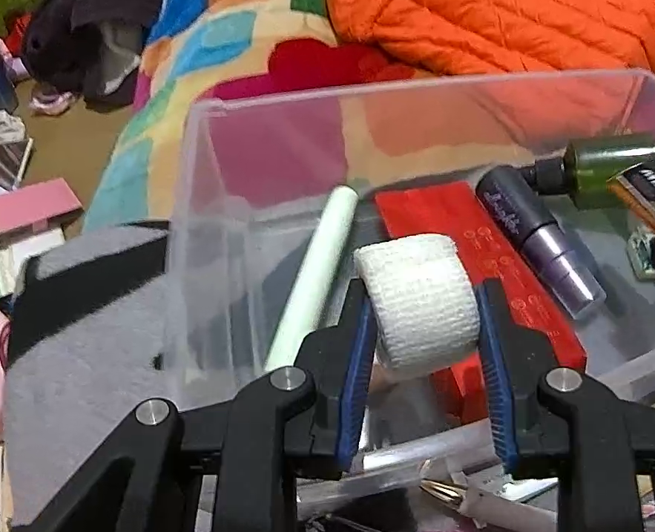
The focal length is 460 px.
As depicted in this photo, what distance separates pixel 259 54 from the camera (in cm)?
48.0

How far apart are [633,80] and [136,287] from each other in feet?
0.99

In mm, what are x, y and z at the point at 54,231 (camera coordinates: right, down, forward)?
(-405, -28, 583)

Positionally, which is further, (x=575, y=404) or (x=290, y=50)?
(x=290, y=50)

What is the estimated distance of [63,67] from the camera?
28.91 inches

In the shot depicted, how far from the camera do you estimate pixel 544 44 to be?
40.6 cm

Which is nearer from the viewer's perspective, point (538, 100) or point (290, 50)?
point (538, 100)

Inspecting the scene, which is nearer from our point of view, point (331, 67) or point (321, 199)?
point (321, 199)

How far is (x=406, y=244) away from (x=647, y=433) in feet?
0.26

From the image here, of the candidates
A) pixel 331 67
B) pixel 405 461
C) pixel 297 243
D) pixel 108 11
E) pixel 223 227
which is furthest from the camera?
pixel 108 11

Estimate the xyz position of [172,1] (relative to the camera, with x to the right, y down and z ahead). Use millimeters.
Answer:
(-275, -404, 620)

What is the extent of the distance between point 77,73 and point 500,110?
856mm

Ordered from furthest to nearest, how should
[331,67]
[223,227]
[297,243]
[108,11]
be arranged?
[108,11]
[331,67]
[297,243]
[223,227]

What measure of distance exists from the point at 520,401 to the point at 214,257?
14.0 centimetres

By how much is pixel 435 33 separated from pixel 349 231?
321 millimetres

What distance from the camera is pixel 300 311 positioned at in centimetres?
19.3

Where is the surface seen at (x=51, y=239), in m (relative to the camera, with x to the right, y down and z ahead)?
(-0.401, -0.016, 0.570)

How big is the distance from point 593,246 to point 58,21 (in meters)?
0.91

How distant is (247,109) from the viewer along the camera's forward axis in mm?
195

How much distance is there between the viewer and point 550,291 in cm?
19.4

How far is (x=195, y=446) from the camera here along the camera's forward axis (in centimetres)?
7.6

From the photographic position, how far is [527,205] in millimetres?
206

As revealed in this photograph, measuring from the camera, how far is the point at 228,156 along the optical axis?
214 millimetres
